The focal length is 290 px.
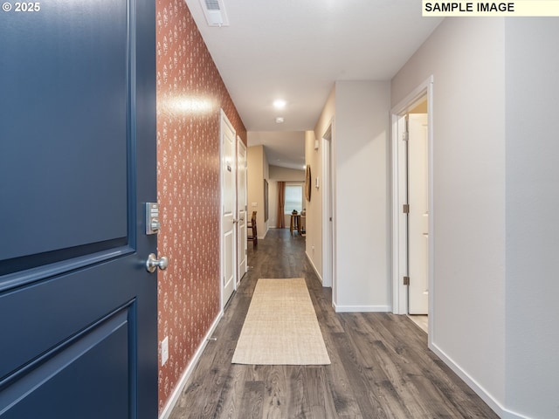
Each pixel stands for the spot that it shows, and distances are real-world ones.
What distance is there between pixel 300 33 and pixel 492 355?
2.31 meters

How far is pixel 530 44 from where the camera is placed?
4.45ft

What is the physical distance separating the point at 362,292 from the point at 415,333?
2.02 feet

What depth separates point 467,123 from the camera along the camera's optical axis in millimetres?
1680

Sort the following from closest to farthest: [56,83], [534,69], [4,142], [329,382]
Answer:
[4,142], [56,83], [534,69], [329,382]

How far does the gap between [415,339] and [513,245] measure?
48.3 inches

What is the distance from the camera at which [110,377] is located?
71 cm

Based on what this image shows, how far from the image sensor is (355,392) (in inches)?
63.9

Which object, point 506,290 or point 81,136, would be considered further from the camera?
point 506,290

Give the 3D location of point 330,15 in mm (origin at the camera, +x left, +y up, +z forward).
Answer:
(-333, 1266, 1857)

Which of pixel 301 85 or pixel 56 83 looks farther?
pixel 301 85

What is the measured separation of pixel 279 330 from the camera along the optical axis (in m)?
2.40

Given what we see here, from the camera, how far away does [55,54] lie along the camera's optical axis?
1.76 ft

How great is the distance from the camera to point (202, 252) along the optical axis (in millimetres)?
2133

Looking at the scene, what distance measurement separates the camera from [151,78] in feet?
3.05

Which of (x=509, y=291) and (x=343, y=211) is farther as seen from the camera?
(x=343, y=211)

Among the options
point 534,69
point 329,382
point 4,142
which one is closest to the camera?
point 4,142

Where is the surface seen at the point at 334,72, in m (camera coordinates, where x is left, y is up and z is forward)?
(-0.52, 1.28, 2.66)

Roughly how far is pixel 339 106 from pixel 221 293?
2179mm

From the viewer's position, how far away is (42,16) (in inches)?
20.4

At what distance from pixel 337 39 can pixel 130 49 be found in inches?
70.7

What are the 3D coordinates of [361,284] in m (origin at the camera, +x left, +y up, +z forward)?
(-0.82, -0.75, 2.86)

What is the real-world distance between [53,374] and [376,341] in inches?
85.8
